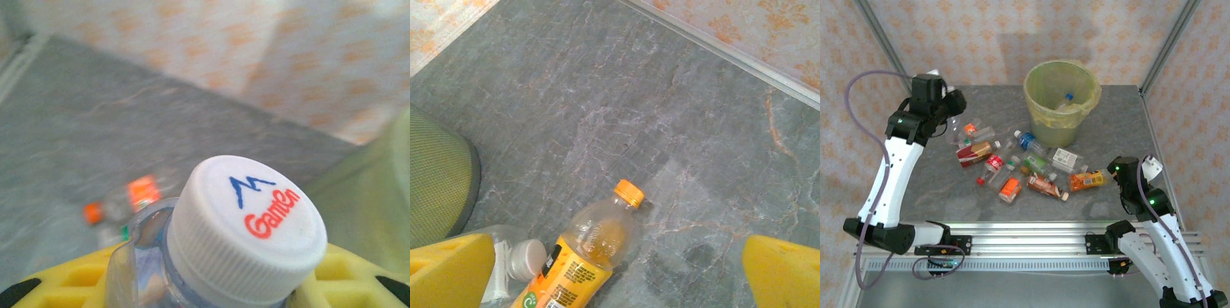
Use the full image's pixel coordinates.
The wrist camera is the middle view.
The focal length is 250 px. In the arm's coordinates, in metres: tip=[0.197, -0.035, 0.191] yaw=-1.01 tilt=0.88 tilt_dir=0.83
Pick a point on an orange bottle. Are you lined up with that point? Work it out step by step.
Orange bottle: at (583, 257)
Going straight down, the gripper lands at: (673, 250)
Gap right in the picture ≈ -0.072 m
Gap up in the picture ≈ -0.006 m
Picture right, in the arm's axes = (cos(yaw), sin(yaw)) = (cos(-1.01), sin(-1.01)) = (0.532, -0.847)
Picture up, in the arm's axes = (-sin(yaw), cos(yaw)) = (0.847, 0.532)
Move = gap right × picture right + gap up × picture up = -0.072 × (0.532, -0.847) + (-0.006) × (0.847, 0.532) = (-0.043, 0.058) m
Goal = tip + move = (0.197, -0.035) + (-0.043, 0.058) = (0.154, 0.023) m
Distance to move = √((-0.043)² + 0.058²) = 0.072 m
Lined up (within 0.02 m)? 0.072 ≥ 0.02, so no
